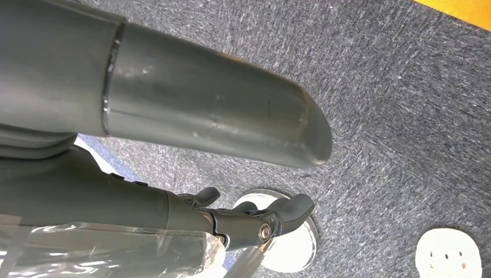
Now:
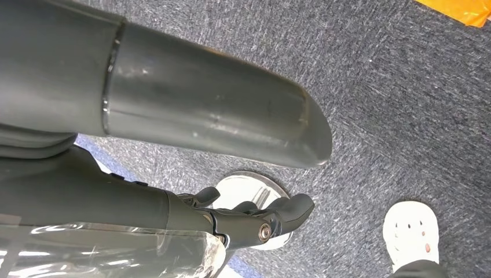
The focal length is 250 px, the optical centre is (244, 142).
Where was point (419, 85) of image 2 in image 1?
[455, 103]
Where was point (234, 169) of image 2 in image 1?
[253, 187]
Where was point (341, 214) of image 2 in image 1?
[368, 238]
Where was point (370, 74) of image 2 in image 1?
[399, 91]
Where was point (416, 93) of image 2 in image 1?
[451, 111]
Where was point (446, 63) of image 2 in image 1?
[485, 80]
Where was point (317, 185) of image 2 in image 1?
[341, 206]
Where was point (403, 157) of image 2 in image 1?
[438, 179]
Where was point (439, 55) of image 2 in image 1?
[477, 72]
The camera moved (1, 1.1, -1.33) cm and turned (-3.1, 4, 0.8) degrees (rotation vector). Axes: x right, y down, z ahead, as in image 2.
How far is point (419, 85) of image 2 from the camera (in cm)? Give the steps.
Same point in image 1: (455, 103)
Lens distortion: small
Without the rotation = (455, 103) rotated by (3.1, -4, -0.8) degrees = (428, 89)
Shift in x = 428 - 419 = 9 px, too small to triangulate
Estimated depth ~ 53.0 cm
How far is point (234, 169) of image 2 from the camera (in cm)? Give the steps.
Same point in image 1: (253, 187)
Lens distortion: small
Without the rotation = (253, 187) rotated by (3.1, -4, -0.8) degrees = (236, 173)
Shift in y = 173 - 169 = 4 px, too small to triangulate
Estimated depth ~ 87.1 cm
